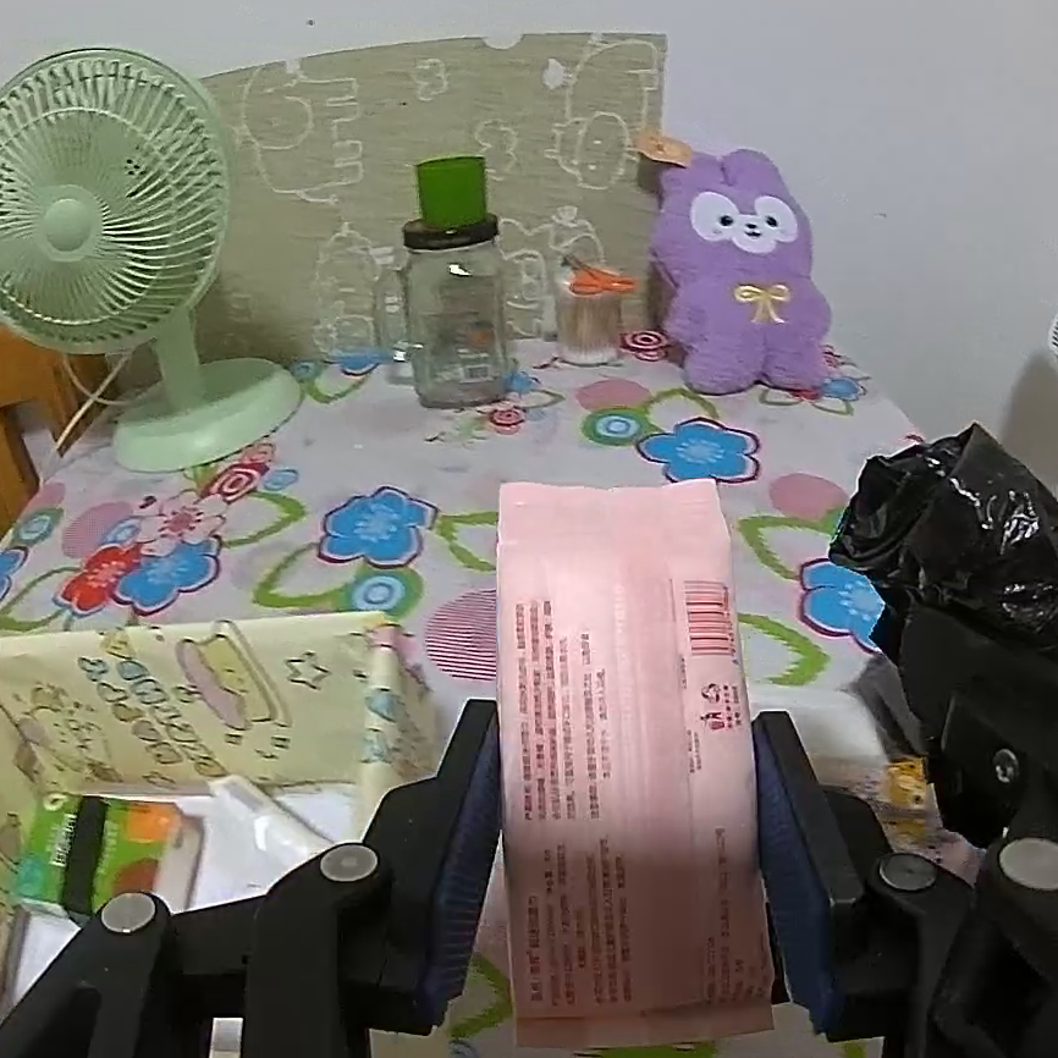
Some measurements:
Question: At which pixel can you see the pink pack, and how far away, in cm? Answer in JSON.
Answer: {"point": [627, 753], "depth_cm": 10.8}

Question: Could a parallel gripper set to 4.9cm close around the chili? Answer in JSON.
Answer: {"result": null}

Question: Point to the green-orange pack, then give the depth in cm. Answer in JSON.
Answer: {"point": [95, 844], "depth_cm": 21.7}

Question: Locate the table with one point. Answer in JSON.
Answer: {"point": [615, 459]}

